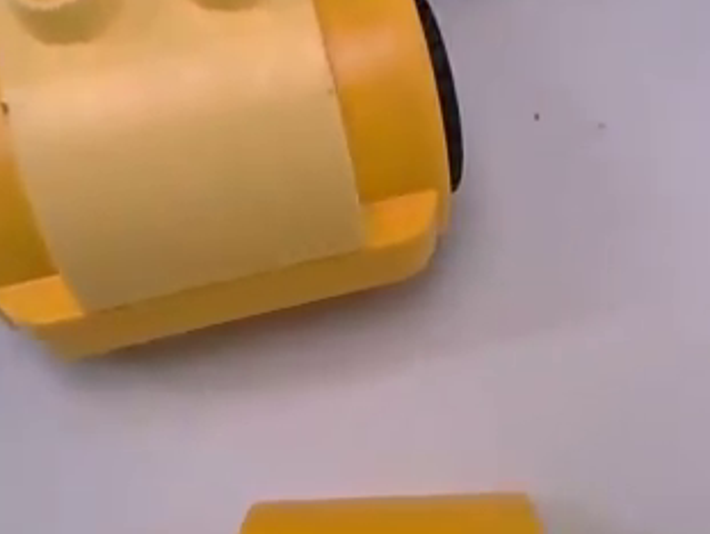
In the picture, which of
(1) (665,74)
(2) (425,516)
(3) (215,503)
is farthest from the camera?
(1) (665,74)

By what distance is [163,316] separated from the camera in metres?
0.10

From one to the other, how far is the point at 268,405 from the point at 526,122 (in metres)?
0.06

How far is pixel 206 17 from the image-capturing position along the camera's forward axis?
0.312 ft

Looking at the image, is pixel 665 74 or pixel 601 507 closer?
pixel 601 507

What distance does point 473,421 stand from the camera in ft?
0.37

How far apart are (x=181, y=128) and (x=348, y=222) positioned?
20mm

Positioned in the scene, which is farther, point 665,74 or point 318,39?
point 665,74

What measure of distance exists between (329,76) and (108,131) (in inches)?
0.88

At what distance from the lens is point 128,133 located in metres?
0.09

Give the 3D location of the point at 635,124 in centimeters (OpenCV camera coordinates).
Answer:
(4.1, -2.1, 13.2)

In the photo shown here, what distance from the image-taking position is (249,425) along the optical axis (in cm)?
11.4

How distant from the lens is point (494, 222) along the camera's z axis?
0.412ft

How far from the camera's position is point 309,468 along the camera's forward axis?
0.11 metres

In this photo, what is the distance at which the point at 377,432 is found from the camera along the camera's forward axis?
0.368 feet

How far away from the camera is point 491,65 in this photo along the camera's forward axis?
5.46 inches

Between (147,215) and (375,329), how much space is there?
0.121ft

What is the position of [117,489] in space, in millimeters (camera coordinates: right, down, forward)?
(-29, 28, 111)

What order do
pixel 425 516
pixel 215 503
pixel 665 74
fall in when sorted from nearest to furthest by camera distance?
pixel 425 516
pixel 215 503
pixel 665 74

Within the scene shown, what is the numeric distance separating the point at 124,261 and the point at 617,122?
7.5 cm

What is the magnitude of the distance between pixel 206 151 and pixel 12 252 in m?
0.02

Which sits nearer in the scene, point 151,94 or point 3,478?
point 151,94

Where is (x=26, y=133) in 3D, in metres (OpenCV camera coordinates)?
(-0.031, -0.012, 0.091)
